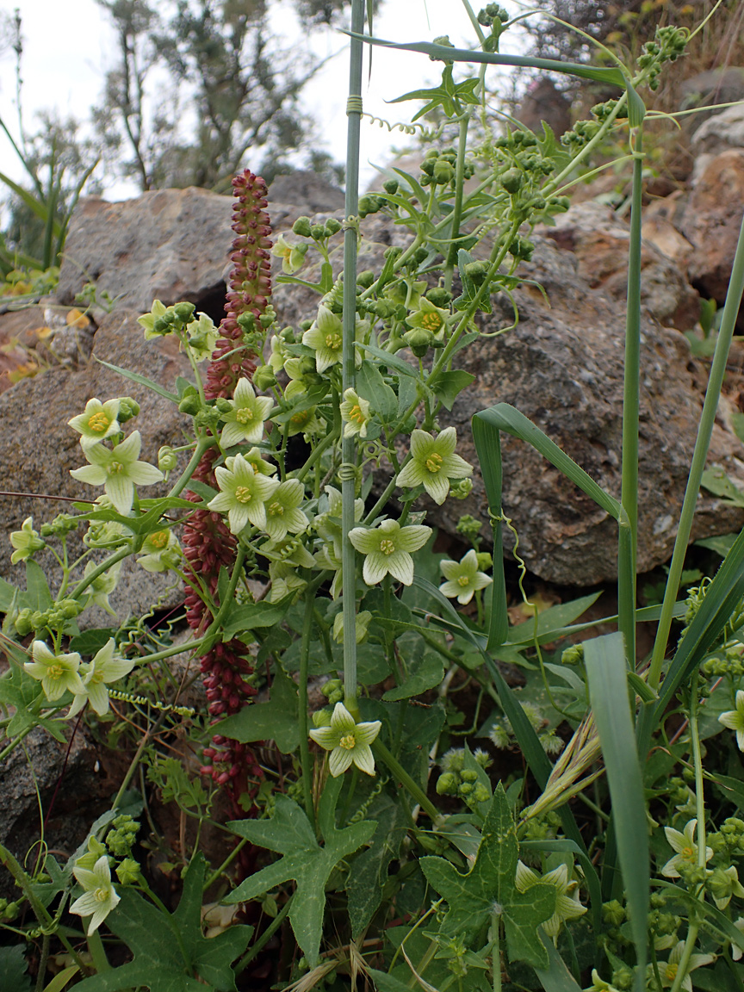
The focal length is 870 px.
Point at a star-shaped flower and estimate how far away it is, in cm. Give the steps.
Position in the image: (118, 471)
Opposite edges: (71, 469), (162, 476)
Span in the image = sqrt((162 - 71)^2 + (476 - 469)^2) = 91 px
True span ≈ 2.8 cm
Depth = focal length * true span / span in the image = 870 * 2.8 / 91 = 26.8 cm
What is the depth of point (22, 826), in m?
0.349
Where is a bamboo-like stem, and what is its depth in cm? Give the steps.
Position in the image: (633, 422)
Opposite edges: (629, 664), (637, 132)
Span in the image = sqrt((637 - 629)^2 + (664 - 132)^2) = 532 px
True span ≈ 16.4 cm
Depth = focal length * true span / span in the image = 870 * 16.4 / 532 = 26.8 cm
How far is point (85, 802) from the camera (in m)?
0.365
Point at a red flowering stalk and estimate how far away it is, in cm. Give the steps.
Position in the image: (203, 522)
Opposite edges: (238, 815), (243, 175)
Span in the image = sqrt((243 - 238)^2 + (815 - 175)^2) = 640 px
True span ≈ 22.2 cm
Depth = focal length * true span / span in the image = 870 * 22.2 / 640 = 30.2 cm
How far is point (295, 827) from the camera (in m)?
0.269
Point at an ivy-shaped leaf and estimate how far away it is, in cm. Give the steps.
Position in the image: (495, 889)
Opposite edges: (493, 796), (536, 967)
Span in the image = sqrt((536 - 493)^2 + (967 - 796)^2) = 176 px
True span ≈ 5.0 cm
Depth = focal length * true span / span in the image = 870 * 5.0 / 176 = 24.7 cm
